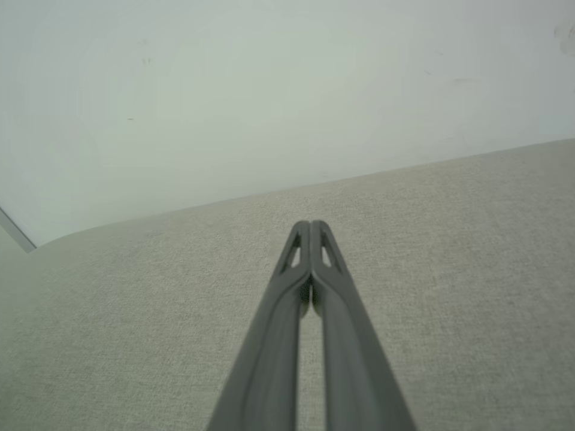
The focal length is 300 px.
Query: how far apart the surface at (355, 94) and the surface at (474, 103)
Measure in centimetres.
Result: 21.1 cm
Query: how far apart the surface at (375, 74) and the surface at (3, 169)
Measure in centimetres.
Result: 99.6 cm
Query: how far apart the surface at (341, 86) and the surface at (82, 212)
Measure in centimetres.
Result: 77.0 cm
